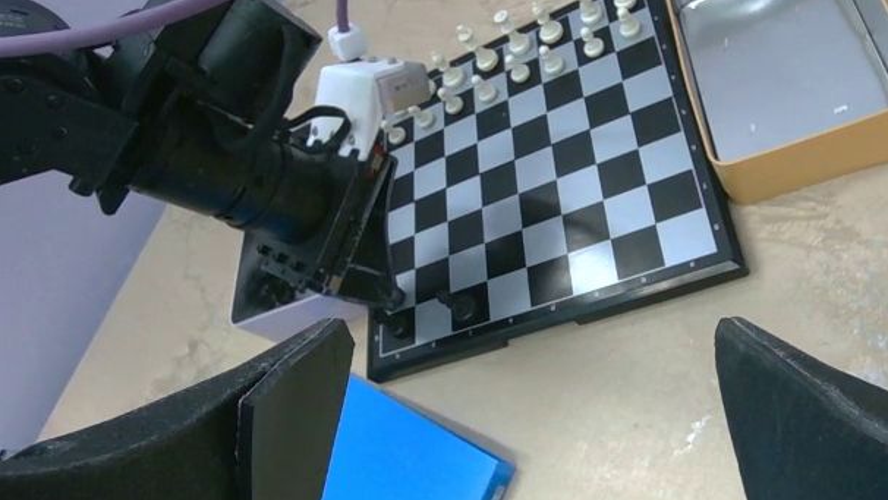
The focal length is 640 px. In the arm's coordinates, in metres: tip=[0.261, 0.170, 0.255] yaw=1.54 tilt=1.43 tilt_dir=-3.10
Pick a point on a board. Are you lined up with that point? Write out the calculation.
Board: at (563, 225)
Going straight down, the gripper lands at: (749, 493)
Error right in the image ~ -0.093 m
Error up in the image ~ 0.183 m
Image right, in the arm's axes = (cos(yaw), sin(yaw)) = (cos(1.54), sin(1.54)) = (0.031, 1.000)
Image up, in the arm's axes = (-sin(yaw), cos(yaw)) = (-1.000, 0.031)
Move = error right * image right + error up * image up = -0.093 * (0.031, 1.000) + 0.183 * (-1.000, 0.031) = (-0.186, -0.087) m
Target = tip + move = (0.261, 0.170) + (-0.186, -0.087) = (0.075, 0.083) m
Distance to move = sqrt((-0.186)**2 + (-0.087)**2) = 0.205 m
Lined up (within 0.02 m)? 0.205 >= 0.02, so no
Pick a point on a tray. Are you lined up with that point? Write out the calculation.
Tray: at (796, 53)
Going straight down, the gripper lands at: (749, 493)
Error right in the image ~ 0.079 m
Error up in the image ~ 0.278 m
Image right, in the arm's axes = (cos(yaw), sin(yaw)) = (cos(1.54), sin(1.54)) = (0.031, 1.000)
Image up, in the arm's axes = (-sin(yaw), cos(yaw)) = (-1.000, 0.031)
Move = error right * image right + error up * image up = 0.079 * (0.031, 1.000) + 0.278 * (-1.000, 0.031) = (-0.276, 0.088) m
Target = tip + move = (0.261, 0.170) + (-0.276, 0.088) = (-0.015, 0.258) m
Distance to move = sqrt((-0.276)**2 + 0.088**2) = 0.290 m
Lined up (within 0.02 m)? 0.290 >= 0.02, so no
